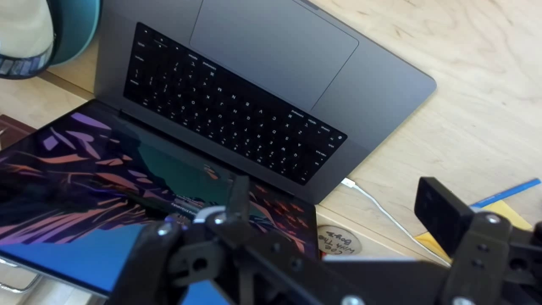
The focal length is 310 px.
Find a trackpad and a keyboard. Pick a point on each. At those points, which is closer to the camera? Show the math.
Trackpad: at (264, 37), depth ≈ 33.1 cm
Keyboard: at (179, 85), depth ≈ 38.4 cm
Depths: 33.1 < 38.4
Answer: trackpad
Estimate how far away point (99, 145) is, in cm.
35.9
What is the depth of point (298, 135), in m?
0.405
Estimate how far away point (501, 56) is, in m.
0.312
